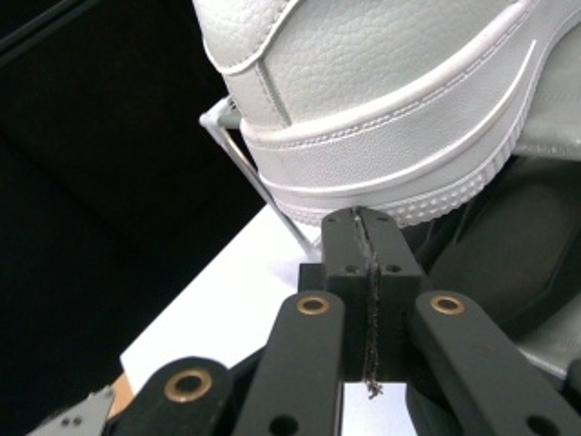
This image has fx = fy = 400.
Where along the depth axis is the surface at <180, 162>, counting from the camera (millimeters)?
about 1207mm
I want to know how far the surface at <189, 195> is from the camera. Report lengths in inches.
about 49.0in
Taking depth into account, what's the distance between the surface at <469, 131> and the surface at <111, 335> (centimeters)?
about 129.2cm
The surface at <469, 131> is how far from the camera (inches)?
about 4.0in
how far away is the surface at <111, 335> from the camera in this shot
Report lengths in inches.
about 47.3in
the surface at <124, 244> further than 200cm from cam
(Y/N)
N
